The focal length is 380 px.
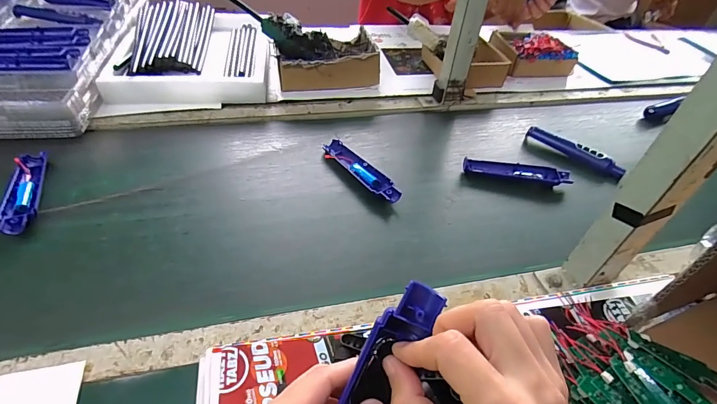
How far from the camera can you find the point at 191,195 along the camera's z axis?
1.817ft

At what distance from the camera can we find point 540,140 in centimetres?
72.1

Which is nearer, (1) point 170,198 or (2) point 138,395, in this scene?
(2) point 138,395

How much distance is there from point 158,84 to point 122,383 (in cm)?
53.9

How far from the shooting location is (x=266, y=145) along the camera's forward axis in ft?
2.171

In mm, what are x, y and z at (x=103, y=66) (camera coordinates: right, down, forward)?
(-474, -252, 708)

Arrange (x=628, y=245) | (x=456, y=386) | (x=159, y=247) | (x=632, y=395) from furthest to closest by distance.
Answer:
(x=159, y=247)
(x=628, y=245)
(x=632, y=395)
(x=456, y=386)

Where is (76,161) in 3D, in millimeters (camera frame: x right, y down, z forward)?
(-446, -64, 602)

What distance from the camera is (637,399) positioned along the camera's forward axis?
1.095 feet

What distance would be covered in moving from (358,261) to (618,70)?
1353mm

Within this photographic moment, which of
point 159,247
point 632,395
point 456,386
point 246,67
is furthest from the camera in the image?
point 246,67

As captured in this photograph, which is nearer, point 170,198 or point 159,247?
point 159,247

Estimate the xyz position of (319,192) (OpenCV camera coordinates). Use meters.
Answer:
(-0.060, -0.015, 0.580)

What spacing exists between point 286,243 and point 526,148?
508mm

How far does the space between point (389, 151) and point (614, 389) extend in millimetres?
455

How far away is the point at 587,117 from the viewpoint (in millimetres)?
854

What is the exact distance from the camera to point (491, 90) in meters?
0.880

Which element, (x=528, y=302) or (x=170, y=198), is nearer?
(x=528, y=302)

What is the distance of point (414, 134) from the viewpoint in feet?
2.390

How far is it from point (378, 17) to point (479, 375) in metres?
1.250

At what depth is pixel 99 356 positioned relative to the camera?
0.371 metres

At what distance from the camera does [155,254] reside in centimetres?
46.7

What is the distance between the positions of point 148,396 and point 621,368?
435mm
